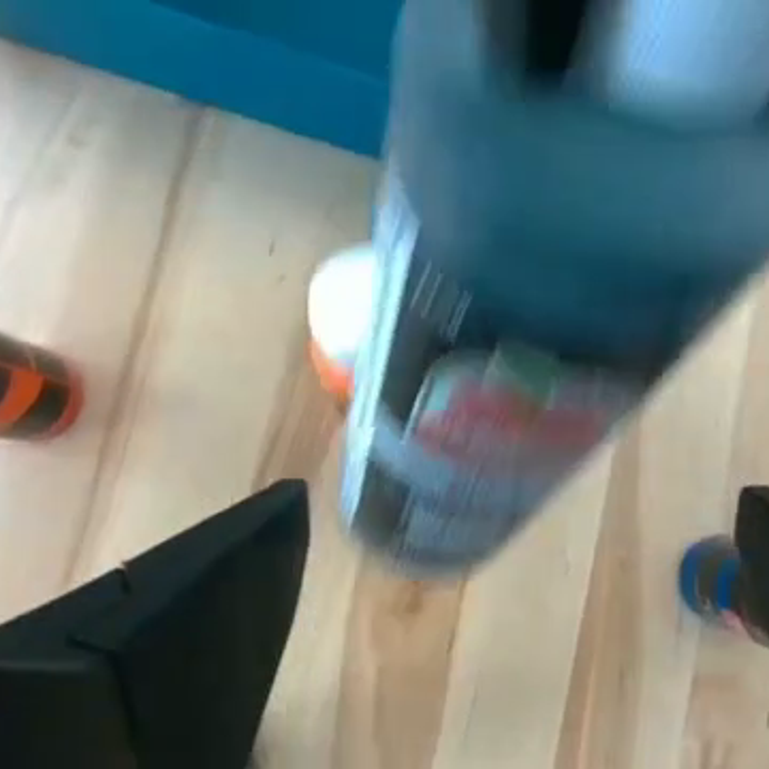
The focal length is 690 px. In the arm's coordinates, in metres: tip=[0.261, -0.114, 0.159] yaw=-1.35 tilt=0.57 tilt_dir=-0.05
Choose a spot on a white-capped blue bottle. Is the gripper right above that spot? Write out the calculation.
White-capped blue bottle: pixel (611, 159)
Going straight down, the gripper lands at: (527, 511)
Offset right in the image ≈ -0.006 m (measured parallel to the ground, though from here the point appears right of the landing spot)
Offset up in the image ≈ 0.028 m
Image right, in the arm's axes = (cos(yaw), sin(yaw)) = (cos(-1.35), sin(-1.35)) = (0.219, -0.976)
Image up, in the arm's axes = (-sin(yaw), cos(yaw)) = (0.976, 0.219)
Move = offset right × image right + offset up × image up = -0.006 × (0.219, -0.976) + 0.028 × (0.976, 0.219) = (0.026, 0.012) m
Target = tip + move = (0.261, -0.114) + (0.026, 0.012) = (0.287, -0.102) m
Distance to move = √(0.026² + 0.012²) = 0.029 m
Lined up (within 0.02 m)? 0.029 ≥ 0.02, so no
